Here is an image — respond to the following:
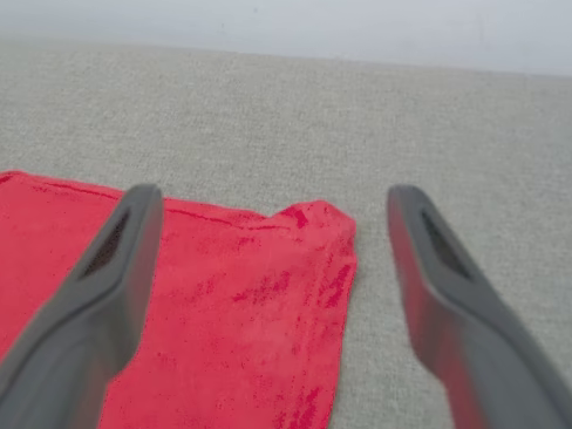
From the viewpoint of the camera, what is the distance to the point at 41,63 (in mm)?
449

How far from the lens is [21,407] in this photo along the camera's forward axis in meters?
0.066

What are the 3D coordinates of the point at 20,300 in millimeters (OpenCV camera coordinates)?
(-126, 40, 269)

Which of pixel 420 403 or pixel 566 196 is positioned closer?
pixel 420 403

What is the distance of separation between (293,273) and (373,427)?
78mm

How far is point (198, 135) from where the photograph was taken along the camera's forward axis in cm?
36.7

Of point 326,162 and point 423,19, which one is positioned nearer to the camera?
point 326,162

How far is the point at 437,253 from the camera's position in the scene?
0.090 metres

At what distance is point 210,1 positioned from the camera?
1.973 feet

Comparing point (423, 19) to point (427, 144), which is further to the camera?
point (423, 19)

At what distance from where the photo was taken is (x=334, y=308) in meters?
0.269

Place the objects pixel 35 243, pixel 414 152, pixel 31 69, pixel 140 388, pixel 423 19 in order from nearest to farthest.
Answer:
1. pixel 140 388
2. pixel 35 243
3. pixel 414 152
4. pixel 31 69
5. pixel 423 19

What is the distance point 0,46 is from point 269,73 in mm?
242

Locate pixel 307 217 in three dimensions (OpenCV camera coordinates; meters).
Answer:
(0.011, 0.001, 0.299)

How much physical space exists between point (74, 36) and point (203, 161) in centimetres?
41.2

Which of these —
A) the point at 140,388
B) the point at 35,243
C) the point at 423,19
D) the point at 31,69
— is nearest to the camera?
the point at 140,388

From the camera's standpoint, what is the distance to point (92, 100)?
0.400 m

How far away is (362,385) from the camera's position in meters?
0.248

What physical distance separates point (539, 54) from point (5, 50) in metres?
0.514

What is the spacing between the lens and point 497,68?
600 mm

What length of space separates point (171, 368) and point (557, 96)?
339 millimetres

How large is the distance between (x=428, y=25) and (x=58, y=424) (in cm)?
58.6

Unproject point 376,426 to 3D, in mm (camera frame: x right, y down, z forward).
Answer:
(36, 84, 236)
